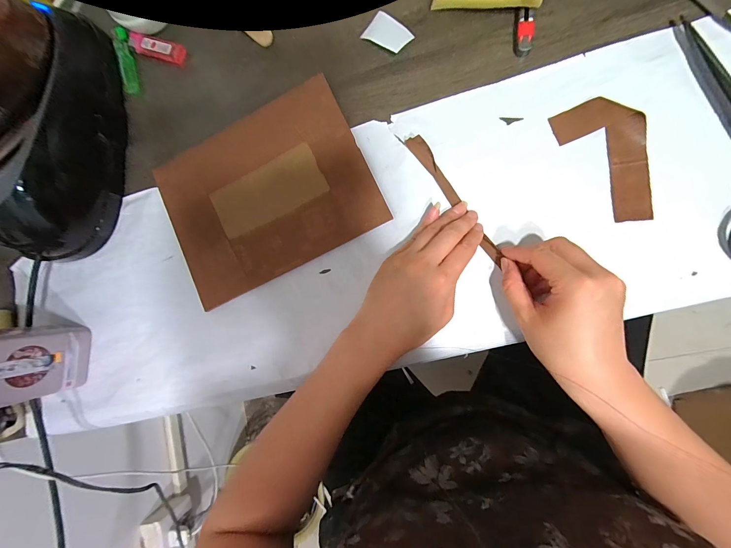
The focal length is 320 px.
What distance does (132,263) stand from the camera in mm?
370

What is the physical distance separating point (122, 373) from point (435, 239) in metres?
0.384

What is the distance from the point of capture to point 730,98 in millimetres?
282

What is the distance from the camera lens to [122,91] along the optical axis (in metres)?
0.396

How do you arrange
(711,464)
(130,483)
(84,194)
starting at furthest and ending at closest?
(130,483) > (84,194) > (711,464)

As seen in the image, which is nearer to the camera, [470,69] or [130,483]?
[470,69]

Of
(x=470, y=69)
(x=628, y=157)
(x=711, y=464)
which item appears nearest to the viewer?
(x=711, y=464)

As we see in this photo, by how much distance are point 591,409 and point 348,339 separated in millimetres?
203

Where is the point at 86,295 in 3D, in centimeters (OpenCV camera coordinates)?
(-33.6, 2.6, 38.4)

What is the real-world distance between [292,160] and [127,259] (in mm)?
226

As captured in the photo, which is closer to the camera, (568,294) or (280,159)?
(568,294)

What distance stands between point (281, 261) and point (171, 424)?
23.20 inches

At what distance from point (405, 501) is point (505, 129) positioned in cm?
35.6

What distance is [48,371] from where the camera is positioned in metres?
0.339

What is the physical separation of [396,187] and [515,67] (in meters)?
0.171

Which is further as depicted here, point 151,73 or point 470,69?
point 151,73

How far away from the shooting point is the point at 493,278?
314mm

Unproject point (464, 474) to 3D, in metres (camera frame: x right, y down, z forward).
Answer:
(0.097, 0.196, 0.312)

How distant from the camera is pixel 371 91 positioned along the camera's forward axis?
35.0cm

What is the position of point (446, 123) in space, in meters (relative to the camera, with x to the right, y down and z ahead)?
(0.085, -0.157, 0.333)

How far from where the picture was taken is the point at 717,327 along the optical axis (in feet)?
2.942

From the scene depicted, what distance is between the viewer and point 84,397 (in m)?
0.381

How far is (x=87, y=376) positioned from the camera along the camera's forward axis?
0.378 metres
